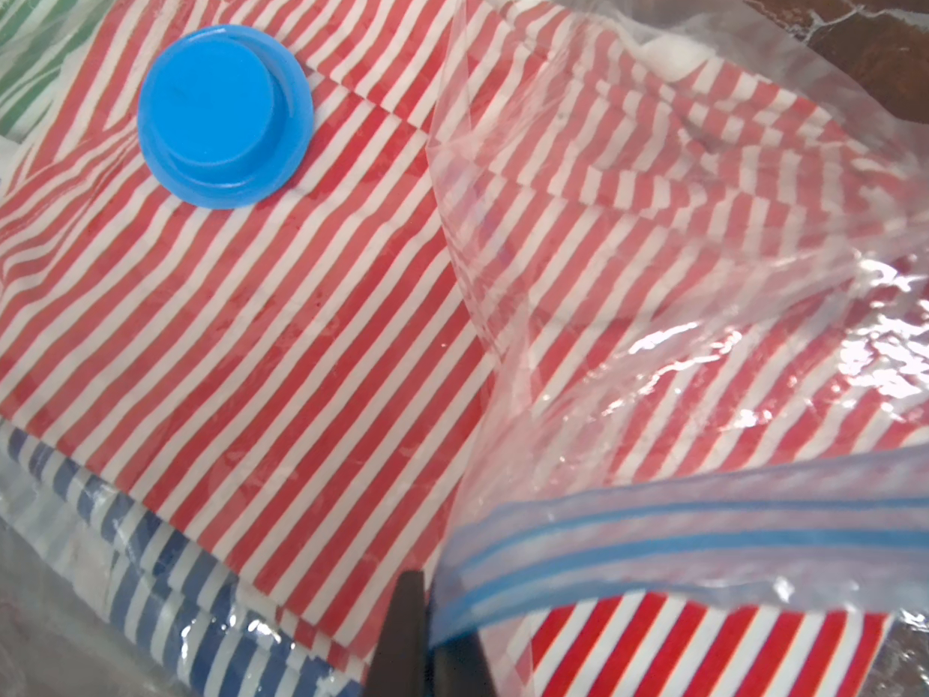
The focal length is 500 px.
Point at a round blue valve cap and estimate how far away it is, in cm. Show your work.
Position in the image: (226, 104)
Edges: (139, 117), (313, 117)
Size in pixels = 313 − 139 = 174 px
True size ≈ 4.9 cm
Depth = focal length × true size ÷ size in pixels = 500 × 4.9 ÷ 174 = 14.1 cm
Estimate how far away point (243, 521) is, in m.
0.137
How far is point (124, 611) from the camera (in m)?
0.150
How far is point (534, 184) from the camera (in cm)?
15.3
